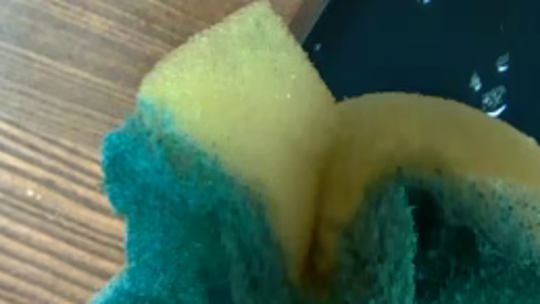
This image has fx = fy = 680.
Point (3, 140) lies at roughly 26 cm from the camera.
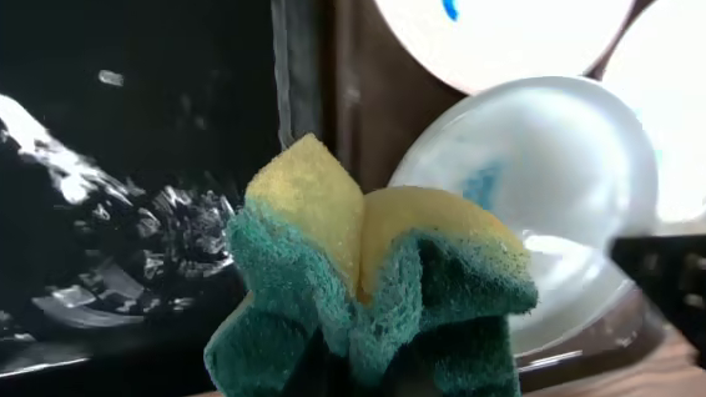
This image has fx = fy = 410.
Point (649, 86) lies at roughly 29 cm from the camera.
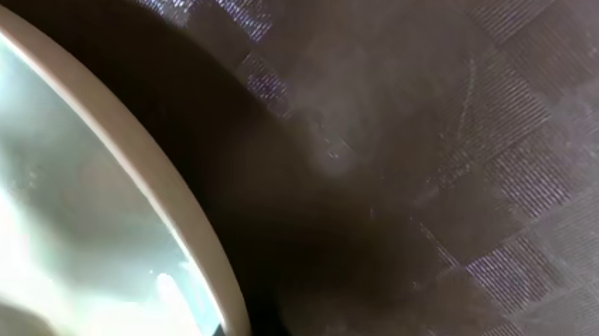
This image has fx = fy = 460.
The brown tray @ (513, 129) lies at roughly 7 cm from the camera.
